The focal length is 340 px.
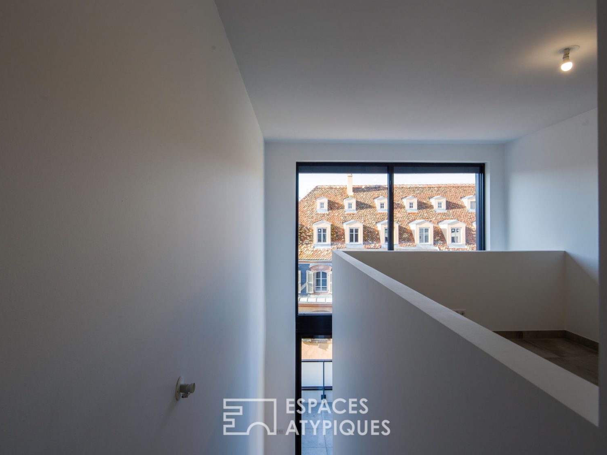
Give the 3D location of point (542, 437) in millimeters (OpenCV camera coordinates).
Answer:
(435, 383, 615)

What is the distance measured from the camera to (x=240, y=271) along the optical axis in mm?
2938

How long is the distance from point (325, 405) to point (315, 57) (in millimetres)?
4986

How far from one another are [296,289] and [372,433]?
3.55 metres

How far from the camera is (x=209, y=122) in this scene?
1.82 metres

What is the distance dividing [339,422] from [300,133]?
354cm

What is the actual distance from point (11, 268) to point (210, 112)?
1462 millimetres

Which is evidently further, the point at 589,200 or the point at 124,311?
the point at 589,200

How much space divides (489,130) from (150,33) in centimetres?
461

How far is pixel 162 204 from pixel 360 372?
65.8 inches

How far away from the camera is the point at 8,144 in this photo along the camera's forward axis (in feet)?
1.86

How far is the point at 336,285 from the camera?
3693 mm

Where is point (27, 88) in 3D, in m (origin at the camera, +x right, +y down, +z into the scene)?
(-0.48, -0.24, 0.60)

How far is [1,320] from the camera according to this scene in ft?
1.83

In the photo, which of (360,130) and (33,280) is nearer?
(33,280)

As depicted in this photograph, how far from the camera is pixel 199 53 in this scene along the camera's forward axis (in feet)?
5.43

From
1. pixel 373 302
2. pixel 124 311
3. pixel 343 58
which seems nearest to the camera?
pixel 124 311

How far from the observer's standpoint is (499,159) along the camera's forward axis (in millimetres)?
5300

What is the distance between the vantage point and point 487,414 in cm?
77

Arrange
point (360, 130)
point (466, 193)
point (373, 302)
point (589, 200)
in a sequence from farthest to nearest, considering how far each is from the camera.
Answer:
1. point (466, 193)
2. point (360, 130)
3. point (589, 200)
4. point (373, 302)

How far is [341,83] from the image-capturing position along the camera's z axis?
3.04 meters

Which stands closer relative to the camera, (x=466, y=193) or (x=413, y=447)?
(x=413, y=447)

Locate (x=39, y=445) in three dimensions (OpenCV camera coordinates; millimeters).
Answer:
(-489, 405, 635)
